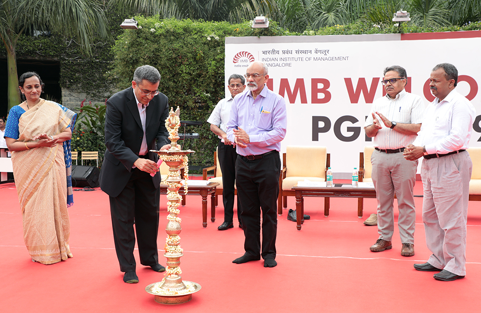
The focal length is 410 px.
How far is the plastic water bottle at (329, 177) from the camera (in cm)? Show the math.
Edges: (329, 167), (329, 187)
Actual size parallel to the image plane: about 26.0 cm
Size in pixels = 187 - 167 = 20 px
Distance = focal length * actual size / size in pixels = 410 * 26.0 / 20 = 533.0 cm
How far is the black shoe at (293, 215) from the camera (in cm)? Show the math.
Edges: (288, 212), (309, 219)
Actual size parallel to the image plane: about 29.8 cm
Size in pixels = sqrt((309 - 288)^2 + (219 - 212)^2) = 22 px
Distance = focal length * actual size / size in pixels = 410 * 29.8 / 22 = 555.4 cm
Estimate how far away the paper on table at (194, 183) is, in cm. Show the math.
Edges: (181, 181), (209, 182)
Actual size parallel to the image plane: about 37.1 cm
Size in pixels = sqrt((209 - 181)^2 + (182 - 181)^2) = 28 px
Distance = focal length * actual size / size in pixels = 410 * 37.1 / 28 = 543.2 cm
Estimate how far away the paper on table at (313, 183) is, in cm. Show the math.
Edges: (297, 183), (326, 183)
Actual size parallel to the image plane: about 36.7 cm
Size in pixels = 326 - 297 = 29 px
Distance = focal length * actual size / size in pixels = 410 * 36.7 / 29 = 518.9 cm
